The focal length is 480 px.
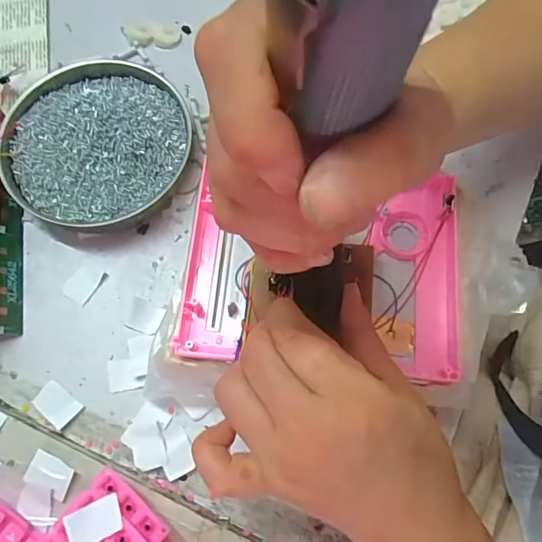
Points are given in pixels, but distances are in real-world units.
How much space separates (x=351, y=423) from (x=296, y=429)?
2.4 centimetres

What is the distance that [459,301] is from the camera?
290mm

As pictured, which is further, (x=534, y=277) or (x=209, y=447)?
(x=534, y=277)

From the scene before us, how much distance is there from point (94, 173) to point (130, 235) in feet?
0.177

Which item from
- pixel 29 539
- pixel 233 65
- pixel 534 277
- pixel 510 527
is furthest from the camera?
pixel 510 527

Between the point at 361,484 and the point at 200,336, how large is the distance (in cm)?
12.8

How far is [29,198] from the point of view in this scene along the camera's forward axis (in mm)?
337

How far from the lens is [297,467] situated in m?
0.201

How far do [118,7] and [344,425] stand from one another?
1.324 feet

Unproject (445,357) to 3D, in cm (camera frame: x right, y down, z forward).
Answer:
(10.2, 5.1, 27.9)

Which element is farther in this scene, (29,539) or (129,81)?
(129,81)

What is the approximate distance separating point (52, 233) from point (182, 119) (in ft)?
0.414

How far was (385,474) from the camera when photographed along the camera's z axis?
0.645 ft

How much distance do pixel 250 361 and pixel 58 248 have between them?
198 mm

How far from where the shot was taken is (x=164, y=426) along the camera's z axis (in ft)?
0.977

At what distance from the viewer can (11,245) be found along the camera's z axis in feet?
1.094

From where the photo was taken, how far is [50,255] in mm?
337

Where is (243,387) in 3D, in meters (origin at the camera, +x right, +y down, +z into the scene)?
(-0.013, 0.053, 0.214)

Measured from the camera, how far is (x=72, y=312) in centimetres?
32.3

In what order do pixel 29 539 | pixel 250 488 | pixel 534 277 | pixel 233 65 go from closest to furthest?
pixel 233 65 < pixel 250 488 < pixel 29 539 < pixel 534 277

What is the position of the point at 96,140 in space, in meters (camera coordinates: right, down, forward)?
(-0.128, -0.096, 0.350)

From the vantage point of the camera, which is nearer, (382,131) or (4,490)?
(382,131)

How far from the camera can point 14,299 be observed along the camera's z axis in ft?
1.053
